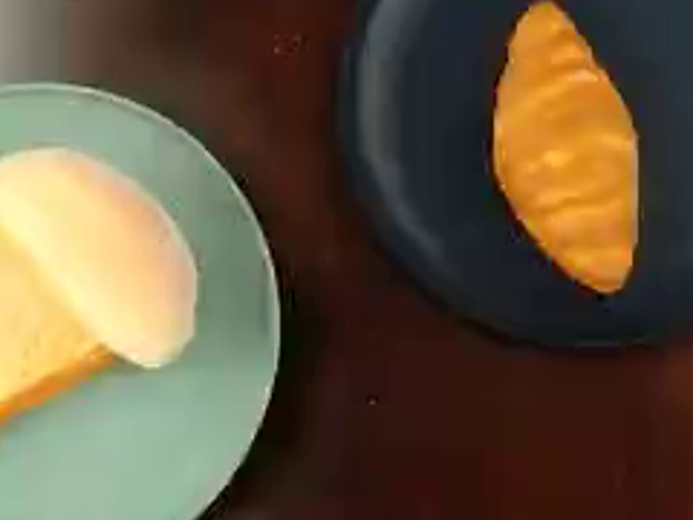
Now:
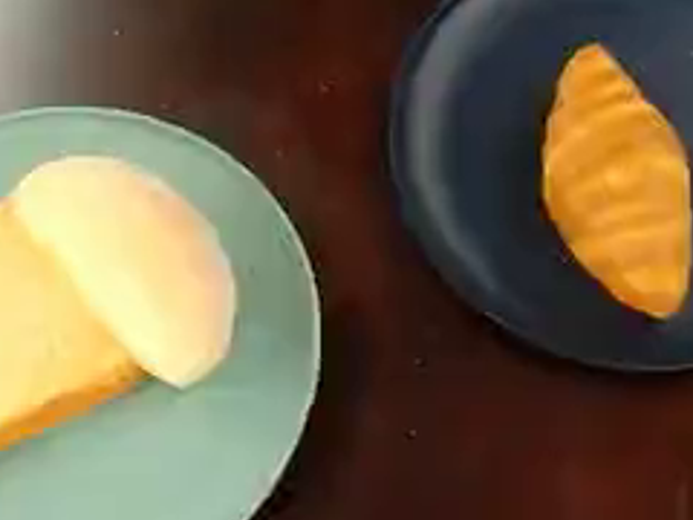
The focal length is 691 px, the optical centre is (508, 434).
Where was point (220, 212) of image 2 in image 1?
[177, 195]
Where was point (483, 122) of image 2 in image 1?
[438, 83]
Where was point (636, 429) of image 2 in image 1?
[582, 399]
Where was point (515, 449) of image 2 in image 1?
[467, 419]
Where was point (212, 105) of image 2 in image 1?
[168, 70]
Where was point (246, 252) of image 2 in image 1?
[204, 235]
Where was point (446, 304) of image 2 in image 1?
[402, 277]
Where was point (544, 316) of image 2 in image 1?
[495, 290]
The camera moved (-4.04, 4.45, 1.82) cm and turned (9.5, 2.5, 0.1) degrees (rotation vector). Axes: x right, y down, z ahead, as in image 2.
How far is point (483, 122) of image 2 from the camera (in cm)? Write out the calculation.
Same point in image 1: (438, 83)
Lens distortion: small
With the camera's turn undone = (438, 83) rotated by (-9.5, -2.5, -0.1) degrees = (412, 216)
Parallax in y = 216 − 122 = 94 px
Pixels from centre = 216 − 434 = -218 px
Depth = (focal length × move down − pixels from centre × move ahead) / parallax = (691 × 4.45 − (-218) × 1.82) / 94 = (3074.95 − (-396.76)) / 94 = 3471.71 / 94 = 36.9 cm
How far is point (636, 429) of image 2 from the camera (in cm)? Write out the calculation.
Same point in image 1: (582, 399)
Lens distortion: small
With the camera's turn undone = (582, 399) rotated by (-9.5, -2.5, -0.1) degrees = (552, 514)
Parallax in y = 514 − 429 = 85 px
Pixels from centre = 514 − 434 = 80 px
Depth = (focal length × move down − pixels from centre × move ahead) / parallax = (691 × 4.45 − 80 × 1.82) / 85 = (3074.95 − 145.6) / 85 = 2929.35 / 85 = 34.5 cm
